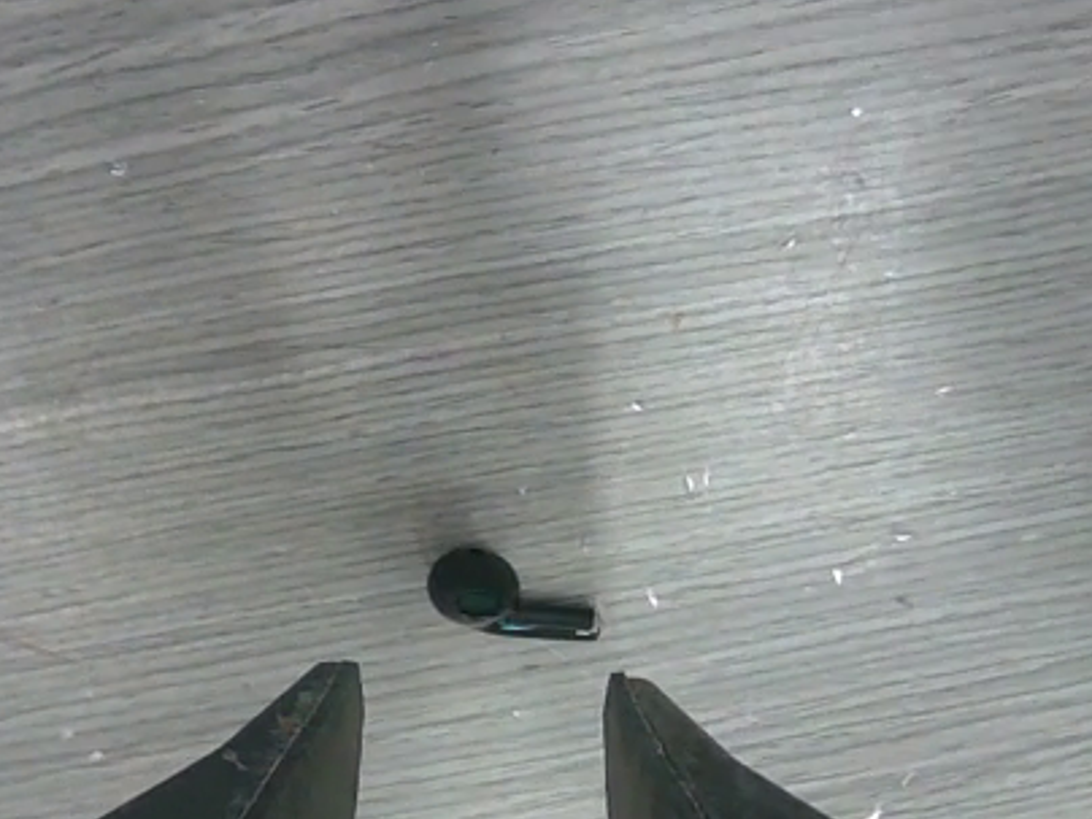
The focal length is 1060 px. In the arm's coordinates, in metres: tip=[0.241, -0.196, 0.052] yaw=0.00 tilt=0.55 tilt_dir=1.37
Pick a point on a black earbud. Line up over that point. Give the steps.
Black earbud: at (471, 585)
Going straight down, the gripper lands at: (455, 605)
Offset right in the image ≈ 0.003 m
Offset up in the image ≈ 0.003 m
Image right, in the arm's axes = (cos(yaw), sin(yaw)) = (cos(0.00), sin(0.00)) = (1.000, 0.000)
Image up, in the arm's axes = (-sin(yaw), cos(yaw)) = (0.000, 1.000)
Move = offset right · image right + offset up · image up = 0.003 · (1.000, 0.000) + 0.003 · (0.000, 1.000) = (0.003, 0.003) m
Target = tip + move = (0.241, -0.196) + (0.003, 0.003) = (0.244, -0.193) m
Length of the move = √(0.003² + 0.003²) = 0.004 m
Lined up to begin with (within 0.02 m)? 0.004 < 0.02, so yes
